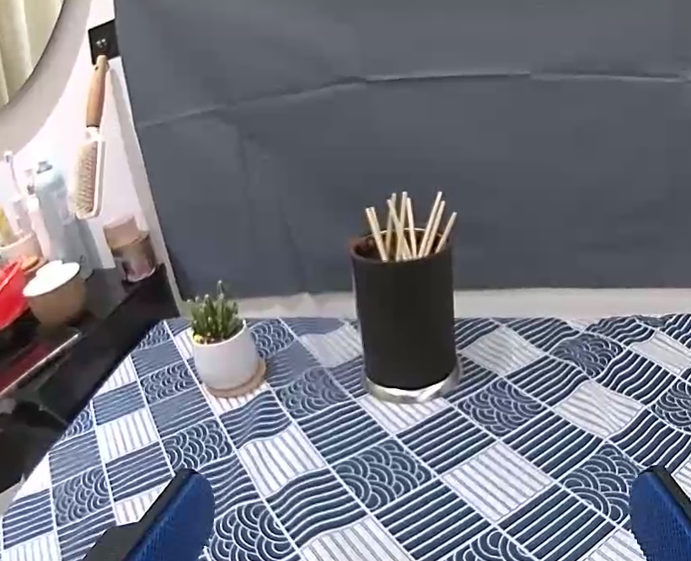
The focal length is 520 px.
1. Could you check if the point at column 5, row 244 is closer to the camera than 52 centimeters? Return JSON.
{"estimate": false}
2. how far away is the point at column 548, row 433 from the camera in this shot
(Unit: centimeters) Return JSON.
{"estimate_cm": 46.8}
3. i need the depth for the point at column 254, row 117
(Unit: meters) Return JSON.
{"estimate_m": 0.705}
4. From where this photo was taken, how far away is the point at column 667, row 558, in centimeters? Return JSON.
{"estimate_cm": 7.7}
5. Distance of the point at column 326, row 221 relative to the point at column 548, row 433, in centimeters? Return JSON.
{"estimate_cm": 43.1}
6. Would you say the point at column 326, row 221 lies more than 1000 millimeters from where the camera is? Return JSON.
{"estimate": false}
